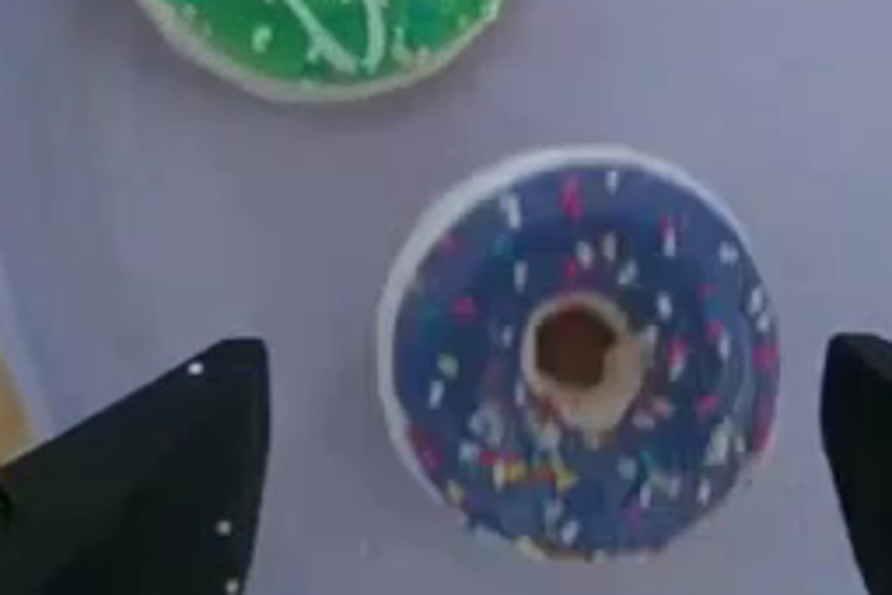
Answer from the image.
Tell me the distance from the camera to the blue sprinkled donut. 13.9cm or so.
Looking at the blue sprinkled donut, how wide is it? Around 5.0cm, I'd say.
